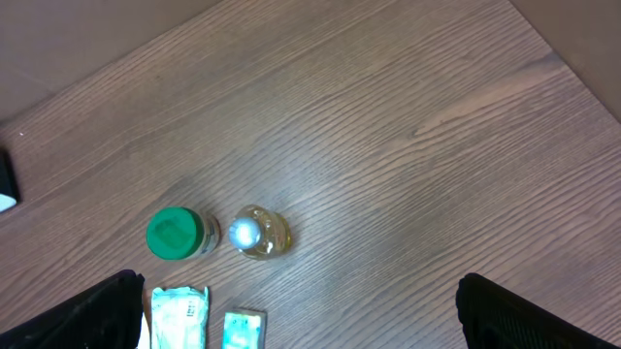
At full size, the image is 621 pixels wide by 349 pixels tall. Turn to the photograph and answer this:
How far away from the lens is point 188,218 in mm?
389

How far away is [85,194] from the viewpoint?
1.631 ft

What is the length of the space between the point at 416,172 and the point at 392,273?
0.493ft

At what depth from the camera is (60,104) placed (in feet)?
1.750

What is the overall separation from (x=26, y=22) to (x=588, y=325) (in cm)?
84.7

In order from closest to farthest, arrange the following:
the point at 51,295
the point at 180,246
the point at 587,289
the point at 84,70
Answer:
the point at 180,246 < the point at 587,289 < the point at 51,295 < the point at 84,70

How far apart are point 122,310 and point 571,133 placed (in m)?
0.581

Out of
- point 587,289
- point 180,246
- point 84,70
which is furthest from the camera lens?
point 84,70

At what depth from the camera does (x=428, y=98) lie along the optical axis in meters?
0.483

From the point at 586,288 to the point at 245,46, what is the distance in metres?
0.611

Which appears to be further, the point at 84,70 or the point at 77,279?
the point at 84,70

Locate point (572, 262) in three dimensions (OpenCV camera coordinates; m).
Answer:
(0.359, 0.121, 0.422)

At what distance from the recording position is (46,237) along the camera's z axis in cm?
48.8

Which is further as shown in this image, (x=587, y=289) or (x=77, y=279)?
(x=77, y=279)

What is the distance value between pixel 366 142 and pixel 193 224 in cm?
26.9

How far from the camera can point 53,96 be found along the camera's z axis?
53.7 cm

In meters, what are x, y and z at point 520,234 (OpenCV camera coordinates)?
(0.296, 0.085, 0.434)

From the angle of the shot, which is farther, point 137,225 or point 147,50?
point 147,50

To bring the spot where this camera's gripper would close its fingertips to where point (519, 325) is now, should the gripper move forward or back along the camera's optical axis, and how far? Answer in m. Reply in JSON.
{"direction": "back", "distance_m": 0.024}

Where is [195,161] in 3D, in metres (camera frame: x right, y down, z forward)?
(-0.176, -0.019, 0.493)

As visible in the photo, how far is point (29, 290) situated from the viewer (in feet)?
1.555

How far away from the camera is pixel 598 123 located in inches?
17.91

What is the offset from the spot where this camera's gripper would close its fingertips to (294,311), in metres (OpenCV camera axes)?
(-0.018, 0.158, 0.343)

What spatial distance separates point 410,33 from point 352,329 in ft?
1.506

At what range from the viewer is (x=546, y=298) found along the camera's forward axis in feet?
1.364

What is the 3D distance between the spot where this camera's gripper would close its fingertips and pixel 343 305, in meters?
0.374

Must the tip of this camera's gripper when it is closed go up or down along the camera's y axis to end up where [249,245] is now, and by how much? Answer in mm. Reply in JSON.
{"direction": "down", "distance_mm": 34}
